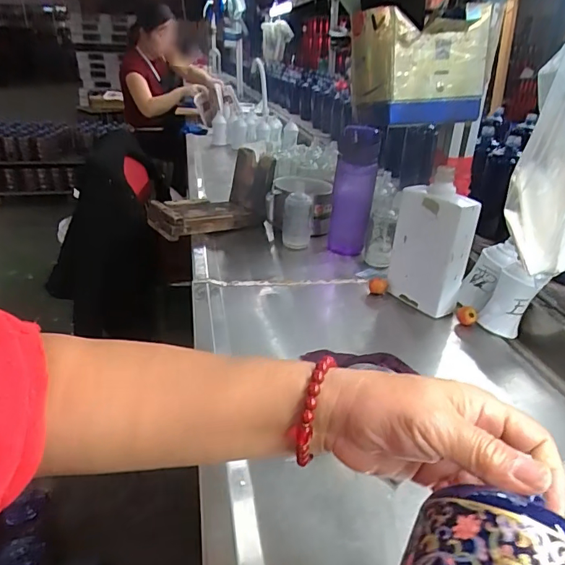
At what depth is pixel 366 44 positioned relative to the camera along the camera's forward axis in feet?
2.062

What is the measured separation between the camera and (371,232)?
0.859 metres

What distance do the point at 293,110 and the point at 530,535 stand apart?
8.331 feet

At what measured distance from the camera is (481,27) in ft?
1.924

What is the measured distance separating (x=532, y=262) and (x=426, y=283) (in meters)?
0.226

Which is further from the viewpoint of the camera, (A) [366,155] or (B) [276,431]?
(A) [366,155]

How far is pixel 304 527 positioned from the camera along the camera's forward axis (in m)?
0.375

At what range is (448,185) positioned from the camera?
65.4 centimetres

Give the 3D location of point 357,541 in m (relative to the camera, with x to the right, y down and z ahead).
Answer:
(0.059, 0.201, 0.364)

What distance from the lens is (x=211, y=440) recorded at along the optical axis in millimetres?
281

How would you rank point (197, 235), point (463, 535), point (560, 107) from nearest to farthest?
point (463, 535) < point (560, 107) < point (197, 235)

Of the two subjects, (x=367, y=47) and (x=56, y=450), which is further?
(x=367, y=47)

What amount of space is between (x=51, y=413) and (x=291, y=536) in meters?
0.207

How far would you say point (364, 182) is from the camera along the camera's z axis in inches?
33.37

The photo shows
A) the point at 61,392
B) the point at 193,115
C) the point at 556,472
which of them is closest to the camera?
the point at 556,472

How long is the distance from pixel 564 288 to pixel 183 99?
2080 mm

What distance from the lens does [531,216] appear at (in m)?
0.481

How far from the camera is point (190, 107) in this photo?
2399 millimetres

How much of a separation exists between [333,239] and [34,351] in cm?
70.2

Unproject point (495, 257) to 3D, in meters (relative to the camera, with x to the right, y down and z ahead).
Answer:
(0.318, -0.037, 0.699)

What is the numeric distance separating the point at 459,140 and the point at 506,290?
0.228m

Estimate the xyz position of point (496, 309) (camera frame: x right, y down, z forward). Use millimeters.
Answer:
(303, 38, 663)

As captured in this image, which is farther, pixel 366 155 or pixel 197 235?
pixel 197 235
